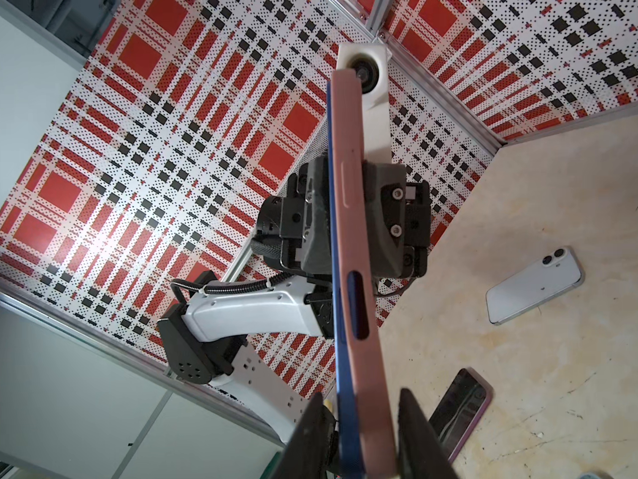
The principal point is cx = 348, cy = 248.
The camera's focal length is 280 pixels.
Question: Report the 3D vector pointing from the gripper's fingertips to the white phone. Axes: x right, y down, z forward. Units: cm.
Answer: 27.1, 0.4, 33.8

